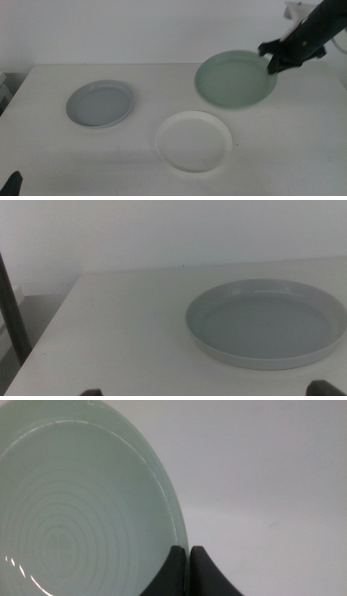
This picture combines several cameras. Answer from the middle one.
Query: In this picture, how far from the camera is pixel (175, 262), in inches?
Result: 25.2in
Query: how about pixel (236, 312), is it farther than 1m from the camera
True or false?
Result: False
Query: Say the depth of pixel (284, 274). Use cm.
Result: 57.8cm
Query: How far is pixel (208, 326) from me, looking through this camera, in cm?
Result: 45.9cm
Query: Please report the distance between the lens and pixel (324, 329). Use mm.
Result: 425mm
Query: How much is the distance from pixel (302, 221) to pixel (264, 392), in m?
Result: 0.339m
